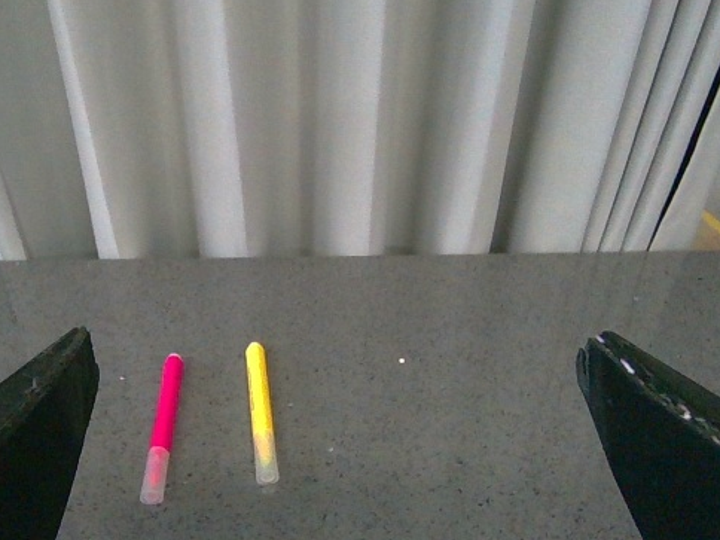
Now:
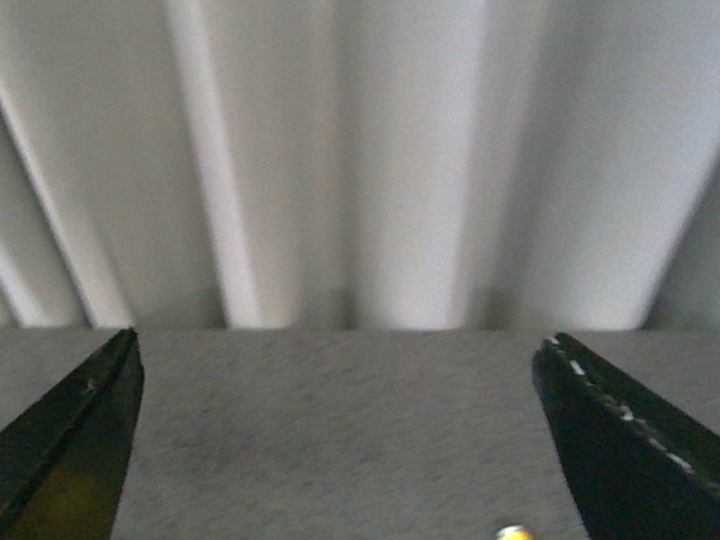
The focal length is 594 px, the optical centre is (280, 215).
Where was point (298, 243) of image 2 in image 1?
[147, 197]
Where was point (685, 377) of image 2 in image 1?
[394, 272]
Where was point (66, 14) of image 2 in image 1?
out of view
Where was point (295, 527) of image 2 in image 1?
[122, 352]
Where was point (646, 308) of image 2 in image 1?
[375, 234]
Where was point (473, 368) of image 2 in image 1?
[261, 273]
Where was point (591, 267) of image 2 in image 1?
[338, 206]
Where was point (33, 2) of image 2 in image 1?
out of view
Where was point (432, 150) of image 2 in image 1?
[217, 117]
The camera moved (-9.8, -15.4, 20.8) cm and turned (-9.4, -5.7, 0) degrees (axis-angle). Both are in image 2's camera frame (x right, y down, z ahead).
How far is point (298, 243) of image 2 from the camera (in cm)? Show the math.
In image 1: (147, 197)
Lens distortion: small
With the camera's turn undone = (147, 197) rotated by (9.4, 5.7, 0) degrees = (206, 99)
Parallax in y = 99 - 243 = -144 px
Pixels from centre = 99 - 215 = -116 px
Depth = (focal length * move down - pixels from centre * move ahead) / parallax = (594 * (-15.4) - (-116) * 20.8) / (-144) = (-9147.6 - (-2412.8)) / (-144) = -6734.8 / (-144) = 46.8 cm
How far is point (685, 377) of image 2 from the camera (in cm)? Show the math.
In image 1: (394, 272)
Lens distortion: small
With the camera's turn undone = (394, 272) rotated by (9.4, 5.7, 0) degrees = (456, 174)
Parallax in x = 456 - 685 = -229 px
Pixels from centre = 456 - 280 = 176 px
Depth = (focal length * move right - pixels from centre * move ahead) / parallax = (594 * (-9.8) - 176 * 20.8) / (-229) = (-5821.2 - 3660.8) / (-229) = -9482 / (-229) = 41.4 cm
